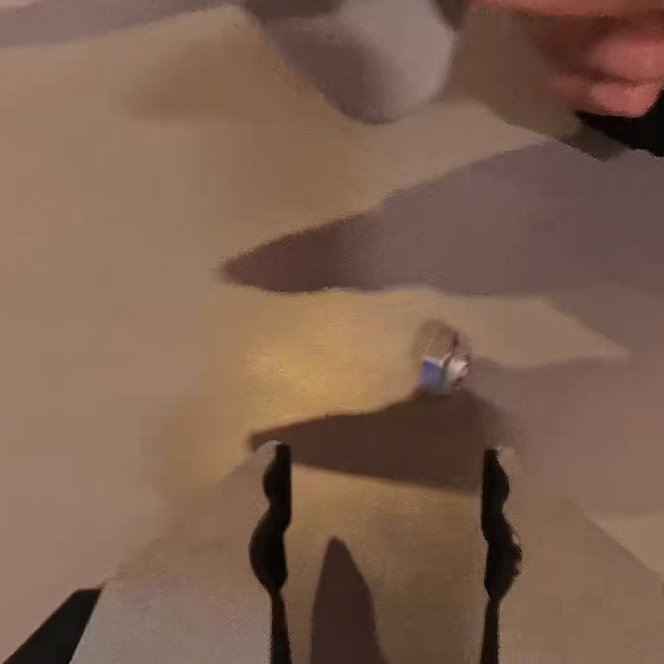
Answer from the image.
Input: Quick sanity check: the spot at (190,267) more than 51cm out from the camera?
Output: Nope
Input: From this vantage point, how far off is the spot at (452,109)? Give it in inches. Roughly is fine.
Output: Roughly 9in from the viewpoint.
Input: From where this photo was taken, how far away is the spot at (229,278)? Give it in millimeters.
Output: The depth is 220mm.
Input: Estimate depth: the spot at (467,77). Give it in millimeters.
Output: Estimated at 238mm.
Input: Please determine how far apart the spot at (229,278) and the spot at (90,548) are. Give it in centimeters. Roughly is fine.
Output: Best guess: 9cm.
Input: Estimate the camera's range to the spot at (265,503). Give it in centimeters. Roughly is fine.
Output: It's 11cm away.
